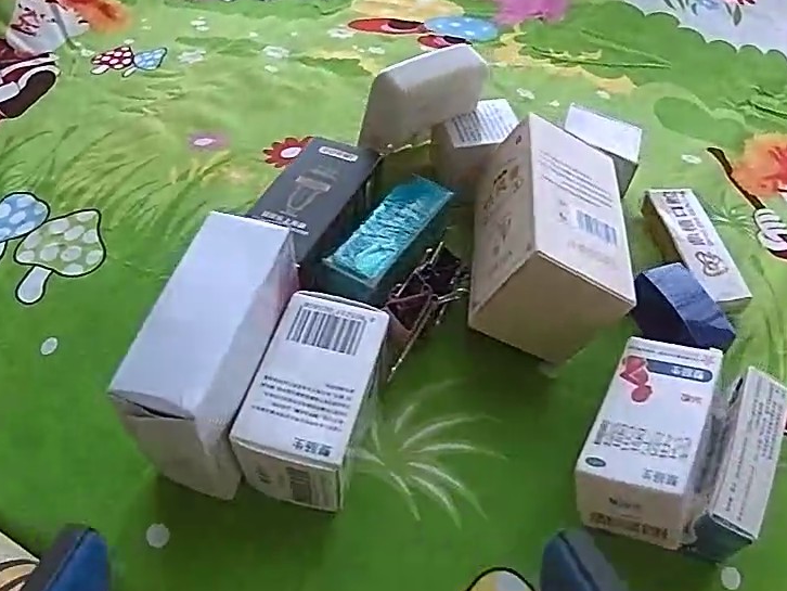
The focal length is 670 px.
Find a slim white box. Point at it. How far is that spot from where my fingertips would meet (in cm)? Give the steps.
Where the fingertips would meet: pixel (333, 535), depth ≈ 12.9 cm
Slim white box: pixel (301, 414), depth ≈ 23.0 cm
Ahead = object depth - fingertip depth = 23.0 - 12.9 = 10.1 cm
Right of the fingertips ≈ -1.0 cm
Down from the fingertips ≈ -1.5 cm
Total distance = √(ahead² + right² + down²) = √(10.1² + (-1.0)² + (-1.5)²) = 10.3 cm
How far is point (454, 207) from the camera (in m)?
0.32
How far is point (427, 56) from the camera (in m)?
0.29
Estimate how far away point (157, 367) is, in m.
0.21
